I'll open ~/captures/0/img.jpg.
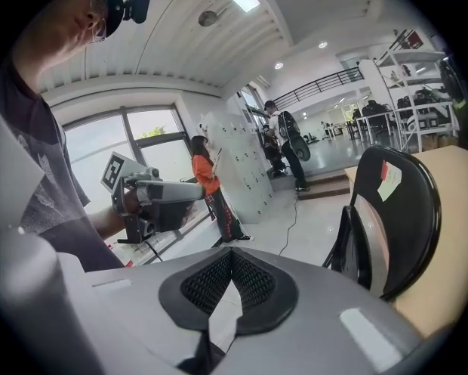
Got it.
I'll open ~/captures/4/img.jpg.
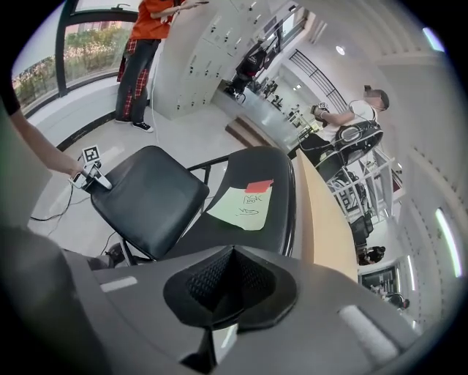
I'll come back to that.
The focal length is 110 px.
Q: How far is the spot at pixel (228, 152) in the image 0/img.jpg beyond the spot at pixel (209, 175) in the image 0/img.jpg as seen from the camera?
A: 0.7 feet
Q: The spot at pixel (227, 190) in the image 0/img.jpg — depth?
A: 6.0 feet
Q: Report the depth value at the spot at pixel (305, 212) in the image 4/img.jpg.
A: 0.9 feet
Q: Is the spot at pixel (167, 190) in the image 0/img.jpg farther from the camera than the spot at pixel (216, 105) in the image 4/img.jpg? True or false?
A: false
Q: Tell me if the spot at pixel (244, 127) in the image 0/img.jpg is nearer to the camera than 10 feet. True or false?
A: true
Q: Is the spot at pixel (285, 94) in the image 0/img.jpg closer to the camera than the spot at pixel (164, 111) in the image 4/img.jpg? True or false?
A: false
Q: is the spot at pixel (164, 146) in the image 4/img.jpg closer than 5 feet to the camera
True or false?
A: true
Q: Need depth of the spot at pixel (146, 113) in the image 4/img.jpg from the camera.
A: 3.1 feet
